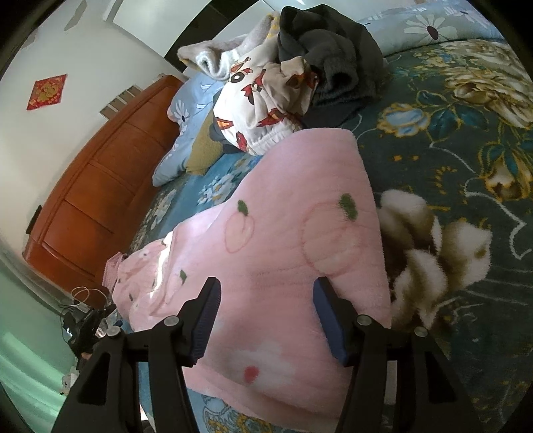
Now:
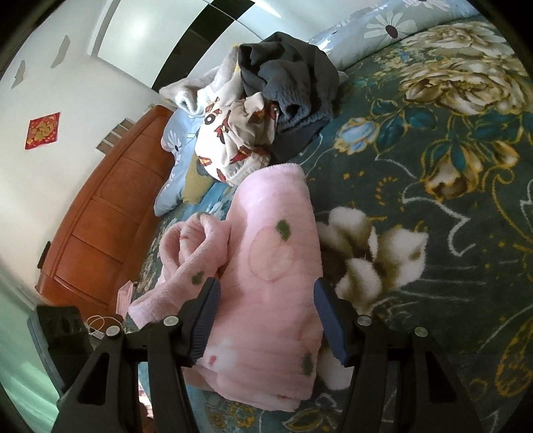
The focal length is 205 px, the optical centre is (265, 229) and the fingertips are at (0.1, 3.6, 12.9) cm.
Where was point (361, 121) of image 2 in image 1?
[406, 107]
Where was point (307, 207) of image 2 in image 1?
[366, 183]
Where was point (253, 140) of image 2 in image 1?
[286, 105]
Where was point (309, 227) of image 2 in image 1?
[371, 208]
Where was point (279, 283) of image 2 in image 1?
[343, 277]
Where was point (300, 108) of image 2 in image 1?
[346, 80]
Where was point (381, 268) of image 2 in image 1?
[447, 264]
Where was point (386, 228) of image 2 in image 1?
[449, 220]
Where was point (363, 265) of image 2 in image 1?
[426, 259]
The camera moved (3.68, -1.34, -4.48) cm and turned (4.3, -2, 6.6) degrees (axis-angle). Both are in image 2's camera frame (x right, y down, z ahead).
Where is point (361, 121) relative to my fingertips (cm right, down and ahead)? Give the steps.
Same point in image 1: (406, 107)
Lens distortion: too large to triangulate
Depth by eye ≈ 22.7 cm
Right of the camera ≈ 12.9 cm
Down from the camera ≈ -14.6 cm
Offset = (right, down, depth) − fingertips = (12.9, -14.6, 22.7) − (0.1, 3.6, 12.9) = (12.8, -18.2, 9.8) cm
Would closing now pinch that exact spot? no
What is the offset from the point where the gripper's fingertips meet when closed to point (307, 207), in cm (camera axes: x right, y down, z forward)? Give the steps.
Same point in image 1: (366, 183)
Lens distortion: too large to triangulate
Depth by eye ≈ 17.5 cm
Right of the camera = (x − centre x) × depth ÷ focal length = (307 − 265) × 17.5 ÷ 205 = 3.6 cm
Down from the camera = (y − centre y) × depth ÷ focal length = (207 − 229) × 17.5 ÷ 205 = -1.9 cm
Offset = (right, down, depth) − fingertips = (3.6, -1.9, 17.5) − (0.1, 3.6, 12.9) = (3.5, -5.5, 4.6) cm
Would closing now pinch that exact spot? no
